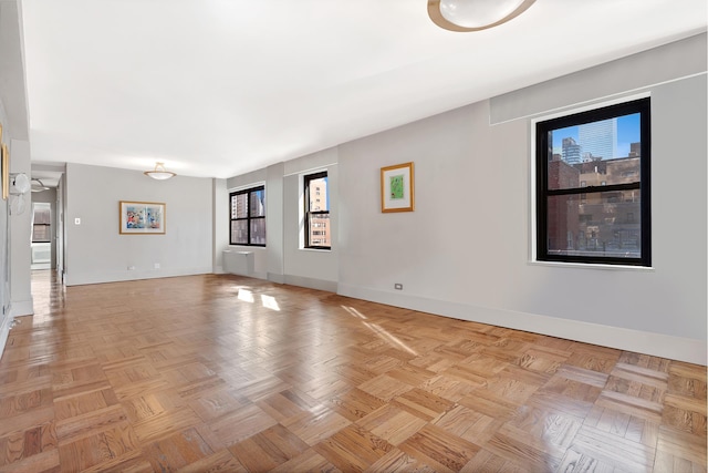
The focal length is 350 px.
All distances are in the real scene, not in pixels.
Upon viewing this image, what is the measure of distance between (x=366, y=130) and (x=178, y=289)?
4278 millimetres

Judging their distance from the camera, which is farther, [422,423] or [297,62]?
[297,62]

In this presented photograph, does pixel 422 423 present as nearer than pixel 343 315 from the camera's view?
Yes

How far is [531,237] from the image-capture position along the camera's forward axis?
3.42 m

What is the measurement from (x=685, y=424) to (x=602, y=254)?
1.66 metres

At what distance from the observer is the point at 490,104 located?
3.70 meters

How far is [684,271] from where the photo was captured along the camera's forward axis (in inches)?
103

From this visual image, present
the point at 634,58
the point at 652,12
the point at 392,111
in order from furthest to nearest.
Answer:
the point at 392,111
the point at 634,58
the point at 652,12

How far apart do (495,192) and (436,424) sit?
2.58m

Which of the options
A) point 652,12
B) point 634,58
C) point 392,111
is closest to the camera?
point 652,12

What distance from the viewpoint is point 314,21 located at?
2.37m

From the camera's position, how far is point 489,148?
371cm

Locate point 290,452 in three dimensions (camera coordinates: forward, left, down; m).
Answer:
(1.55, 0.28, 0.96)

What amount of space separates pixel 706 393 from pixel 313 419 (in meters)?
2.35

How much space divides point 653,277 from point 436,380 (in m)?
1.96

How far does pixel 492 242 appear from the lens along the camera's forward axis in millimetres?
3689

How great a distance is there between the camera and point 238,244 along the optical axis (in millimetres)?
8594

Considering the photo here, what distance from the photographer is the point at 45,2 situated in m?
2.12

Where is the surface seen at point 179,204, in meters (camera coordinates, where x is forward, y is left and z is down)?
(8.20, 4.10, -0.75)

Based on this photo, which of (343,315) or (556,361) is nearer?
(556,361)

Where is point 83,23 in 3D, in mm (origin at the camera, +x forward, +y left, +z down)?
(2338, 1814, -1424)

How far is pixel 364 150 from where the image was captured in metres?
5.19

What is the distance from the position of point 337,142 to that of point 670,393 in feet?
15.4
